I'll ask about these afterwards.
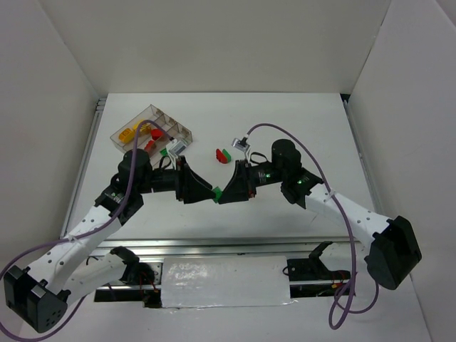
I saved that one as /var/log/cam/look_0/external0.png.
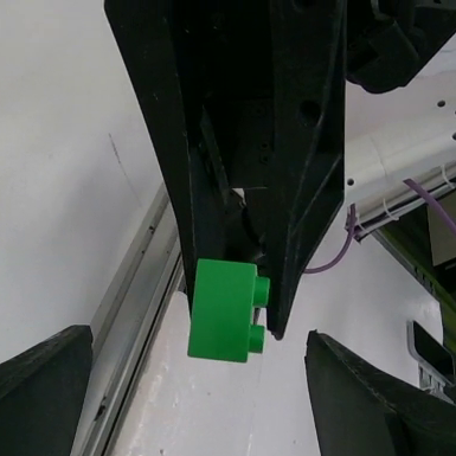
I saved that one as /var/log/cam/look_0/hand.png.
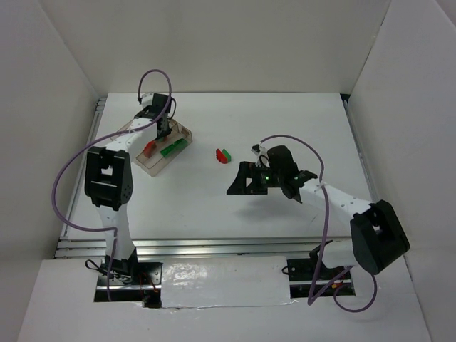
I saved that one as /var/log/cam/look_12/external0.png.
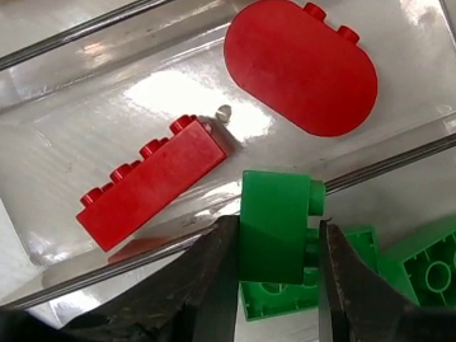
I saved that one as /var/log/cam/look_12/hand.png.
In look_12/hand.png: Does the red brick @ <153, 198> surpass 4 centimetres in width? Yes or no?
no
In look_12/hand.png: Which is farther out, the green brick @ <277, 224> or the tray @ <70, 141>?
the tray
